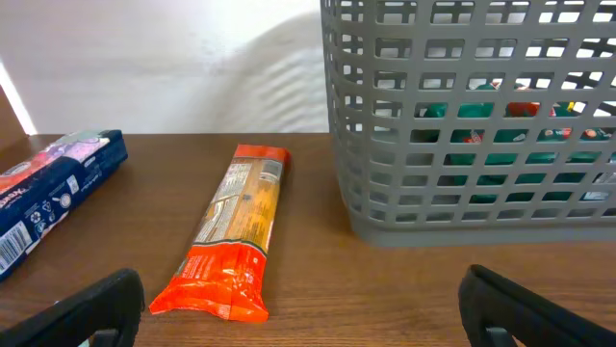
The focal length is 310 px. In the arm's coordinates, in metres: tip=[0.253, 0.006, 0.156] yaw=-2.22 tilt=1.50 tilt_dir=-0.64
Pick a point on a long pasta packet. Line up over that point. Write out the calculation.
Long pasta packet: pixel (231, 231)
Spot straight below the gripper: below the picture
Gap right in the picture ~ -0.077 m
Gap up in the picture ~ 0.176 m
Picture right, in the arm's axes = (cos(yaw), sin(yaw)) = (cos(-2.22), sin(-2.22)) = (-0.605, -0.797)
Picture up, in the arm's axes = (-sin(yaw), cos(yaw)) = (0.797, -0.605)
Move = gap right * picture right + gap up * picture up = -0.077 * (-0.605, -0.797) + 0.176 * (0.797, -0.605) = (0.187, -0.045) m
New position = tip + move = (0.253, 0.006) + (0.187, -0.045) = (0.440, -0.039) m
Length of the move = sqrt(0.187**2 + (-0.045)**2) = 0.192 m
Already lined up (within 0.02 m)? 0.192 >= 0.02, so no
